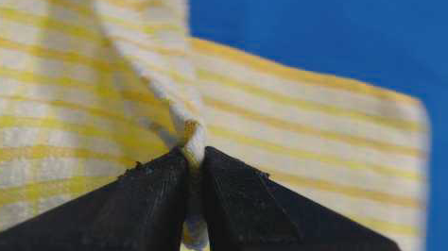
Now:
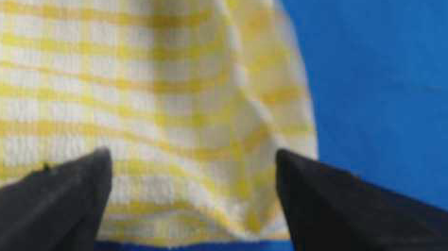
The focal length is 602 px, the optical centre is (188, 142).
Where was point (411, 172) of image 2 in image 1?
out of view
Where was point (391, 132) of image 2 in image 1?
out of view
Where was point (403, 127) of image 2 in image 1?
out of view
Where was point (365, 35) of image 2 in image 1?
out of view
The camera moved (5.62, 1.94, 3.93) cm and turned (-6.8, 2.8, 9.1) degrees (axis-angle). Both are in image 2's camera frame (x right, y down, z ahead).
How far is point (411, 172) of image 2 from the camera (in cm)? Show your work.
Same point in image 1: out of view, so can't triangulate
Depth ~ 22.8 cm
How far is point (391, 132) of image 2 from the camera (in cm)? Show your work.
Same point in image 1: out of view, so can't triangulate
Depth ~ 23.3 cm
